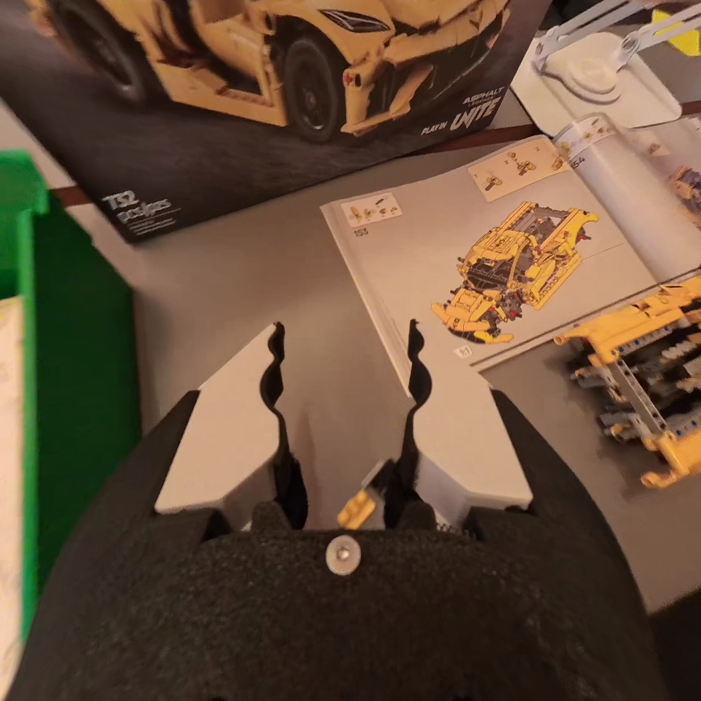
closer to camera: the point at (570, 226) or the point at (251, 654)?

point at (251, 654)

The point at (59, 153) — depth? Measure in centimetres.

16.5

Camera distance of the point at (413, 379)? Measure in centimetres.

11.1

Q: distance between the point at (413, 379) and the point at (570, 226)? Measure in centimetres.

27.5

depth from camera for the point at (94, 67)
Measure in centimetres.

14.5

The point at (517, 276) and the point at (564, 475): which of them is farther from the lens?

point at (517, 276)

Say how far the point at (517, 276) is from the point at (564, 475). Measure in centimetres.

24.7

